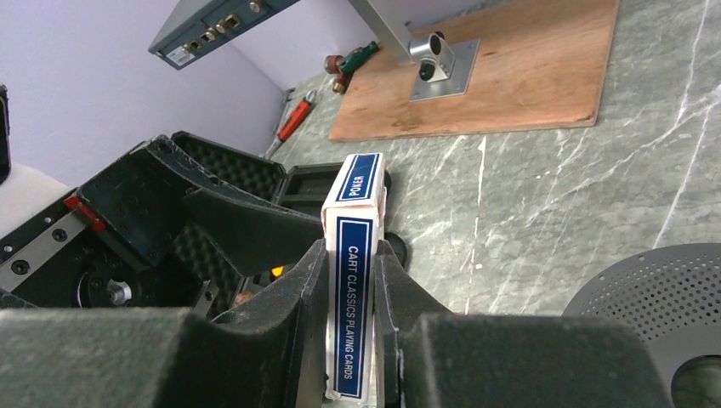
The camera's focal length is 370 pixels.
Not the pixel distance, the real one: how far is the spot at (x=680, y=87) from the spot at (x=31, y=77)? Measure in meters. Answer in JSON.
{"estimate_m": 0.869}
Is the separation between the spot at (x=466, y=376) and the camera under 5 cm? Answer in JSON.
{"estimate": true}
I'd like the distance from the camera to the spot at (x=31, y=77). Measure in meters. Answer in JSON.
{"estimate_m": 0.574}
